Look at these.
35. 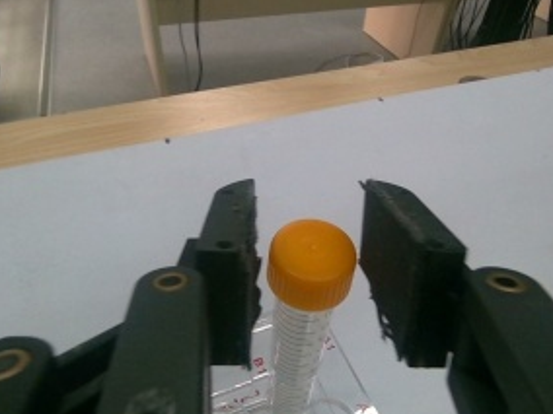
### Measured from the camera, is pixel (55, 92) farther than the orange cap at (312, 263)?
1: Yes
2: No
1

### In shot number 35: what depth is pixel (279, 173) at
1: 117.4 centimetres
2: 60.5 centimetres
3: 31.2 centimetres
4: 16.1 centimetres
3

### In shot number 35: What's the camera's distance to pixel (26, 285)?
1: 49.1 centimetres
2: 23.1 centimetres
2

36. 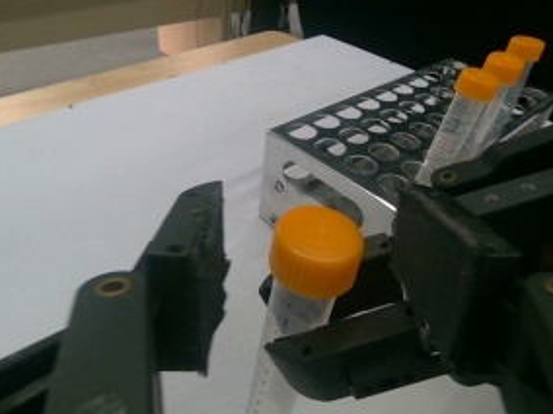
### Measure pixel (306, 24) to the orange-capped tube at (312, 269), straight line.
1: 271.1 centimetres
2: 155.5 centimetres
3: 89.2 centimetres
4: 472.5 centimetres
2

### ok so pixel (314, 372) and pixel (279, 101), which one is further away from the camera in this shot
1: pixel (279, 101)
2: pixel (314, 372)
1

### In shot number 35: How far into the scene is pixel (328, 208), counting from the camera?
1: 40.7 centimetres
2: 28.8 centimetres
2

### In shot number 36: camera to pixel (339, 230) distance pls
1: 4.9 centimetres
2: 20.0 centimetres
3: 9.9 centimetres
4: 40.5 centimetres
3

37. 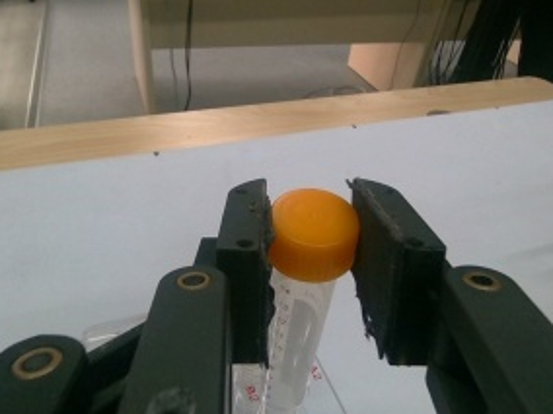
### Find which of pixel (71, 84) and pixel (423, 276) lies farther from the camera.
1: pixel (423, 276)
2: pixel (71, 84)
2

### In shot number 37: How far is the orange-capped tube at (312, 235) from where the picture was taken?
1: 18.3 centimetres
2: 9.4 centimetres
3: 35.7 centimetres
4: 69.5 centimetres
2

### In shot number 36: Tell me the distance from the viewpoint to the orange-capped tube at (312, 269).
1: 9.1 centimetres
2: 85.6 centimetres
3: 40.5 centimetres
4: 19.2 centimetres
1

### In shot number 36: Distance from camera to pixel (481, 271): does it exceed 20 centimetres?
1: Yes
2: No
2

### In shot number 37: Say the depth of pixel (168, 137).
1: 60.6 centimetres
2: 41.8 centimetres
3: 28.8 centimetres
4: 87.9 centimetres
2

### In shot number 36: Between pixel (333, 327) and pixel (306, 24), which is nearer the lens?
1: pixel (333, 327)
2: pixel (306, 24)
1

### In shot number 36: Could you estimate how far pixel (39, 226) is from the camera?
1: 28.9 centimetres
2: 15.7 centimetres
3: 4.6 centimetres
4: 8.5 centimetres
1

